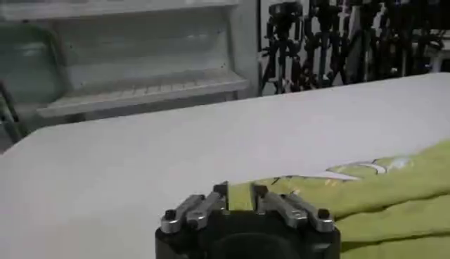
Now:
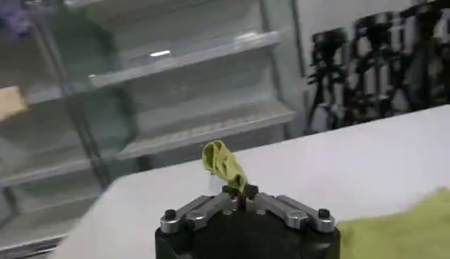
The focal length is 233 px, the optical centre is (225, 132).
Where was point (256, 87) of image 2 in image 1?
[208, 53]
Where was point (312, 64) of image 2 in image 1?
[268, 36]
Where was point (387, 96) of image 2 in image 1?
[328, 78]
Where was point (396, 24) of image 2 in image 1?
[344, 10]
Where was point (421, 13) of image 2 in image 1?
[365, 4]
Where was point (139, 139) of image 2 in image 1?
[69, 96]
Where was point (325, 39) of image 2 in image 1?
[283, 10]
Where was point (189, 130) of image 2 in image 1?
[132, 90]
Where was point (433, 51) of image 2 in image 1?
[369, 41]
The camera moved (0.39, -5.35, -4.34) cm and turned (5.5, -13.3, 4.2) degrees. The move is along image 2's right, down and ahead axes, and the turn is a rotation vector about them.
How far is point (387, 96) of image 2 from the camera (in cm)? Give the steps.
In image 1: (328, 78)
Lens distortion: small
With the camera's turn undone = (328, 78) rotated by (-5.5, 13.3, -4.2) degrees = (394, 85)
Shift in y = 85 - 96 = -11 px
Pixels from centre = 85 - 132 = -47 px
Depth = (focal length × move down - pixels from centre × move ahead) / shift = (233 × (-5.35) - (-47) × (-4.34)) / (-11) = (-1246.55 - 203.98) / (-11) = -1450.53 / (-11) = 131.9 cm
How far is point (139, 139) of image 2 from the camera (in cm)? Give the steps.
In image 1: (69, 96)
Lens distortion: small
With the camera's turn undone = (69, 96) rotated by (-5.5, 13.3, -4.2) degrees = (138, 130)
Shift in y = 130 - 139 = -9 px, too small to triangulate
Depth by eye ≈ 128.9 cm
